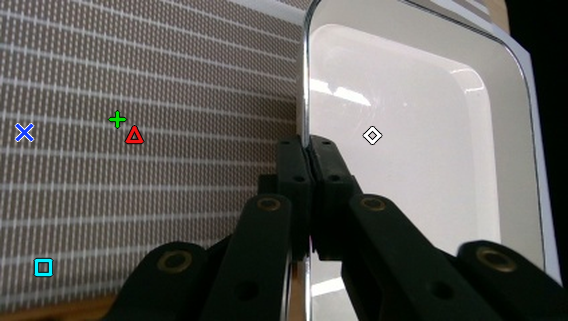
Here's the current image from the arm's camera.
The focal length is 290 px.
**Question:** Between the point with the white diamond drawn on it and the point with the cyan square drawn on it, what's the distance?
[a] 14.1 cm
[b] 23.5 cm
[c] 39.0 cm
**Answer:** a

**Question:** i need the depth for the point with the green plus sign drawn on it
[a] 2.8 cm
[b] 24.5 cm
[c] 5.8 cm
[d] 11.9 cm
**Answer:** d

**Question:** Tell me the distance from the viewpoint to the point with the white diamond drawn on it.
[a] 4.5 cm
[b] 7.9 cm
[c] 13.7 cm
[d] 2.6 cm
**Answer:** c

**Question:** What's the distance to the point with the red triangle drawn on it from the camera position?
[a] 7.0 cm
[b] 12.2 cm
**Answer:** b

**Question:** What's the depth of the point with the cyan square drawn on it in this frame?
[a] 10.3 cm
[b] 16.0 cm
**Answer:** a

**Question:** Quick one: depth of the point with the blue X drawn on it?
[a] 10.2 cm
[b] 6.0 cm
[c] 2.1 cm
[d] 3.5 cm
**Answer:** a

